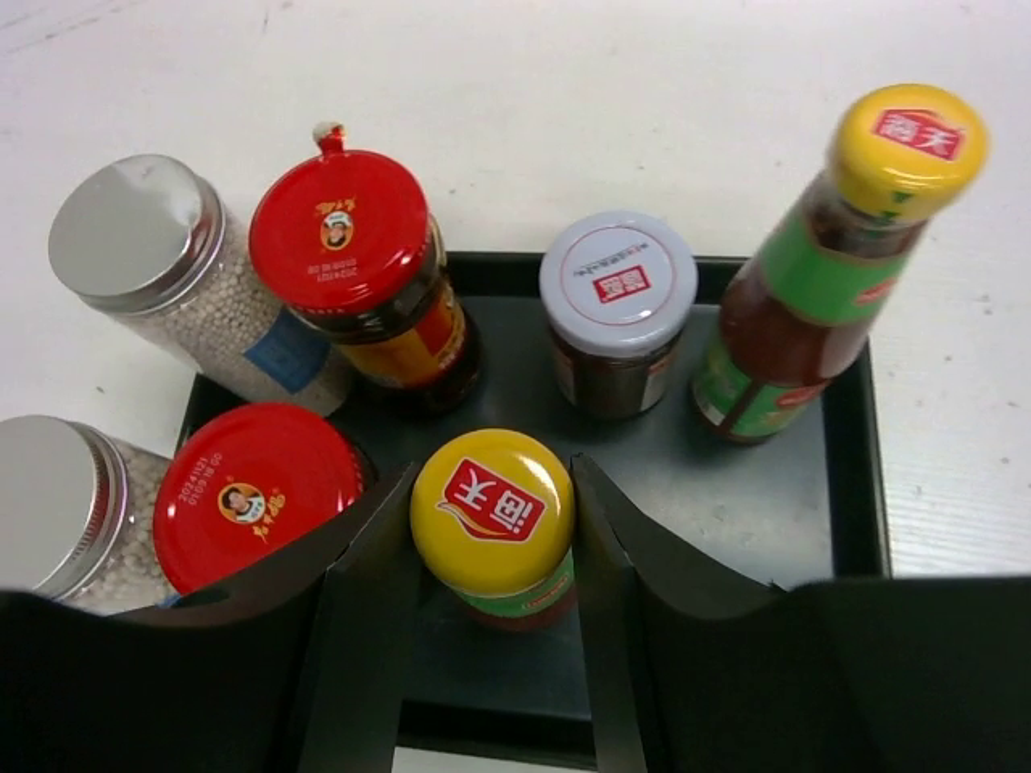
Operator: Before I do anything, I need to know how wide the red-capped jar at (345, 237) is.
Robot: 5.8 centimetres
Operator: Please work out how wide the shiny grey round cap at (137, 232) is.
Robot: 5.6 centimetres
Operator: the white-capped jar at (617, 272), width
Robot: 5.2 centimetres
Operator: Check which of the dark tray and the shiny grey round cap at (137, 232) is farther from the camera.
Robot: the dark tray
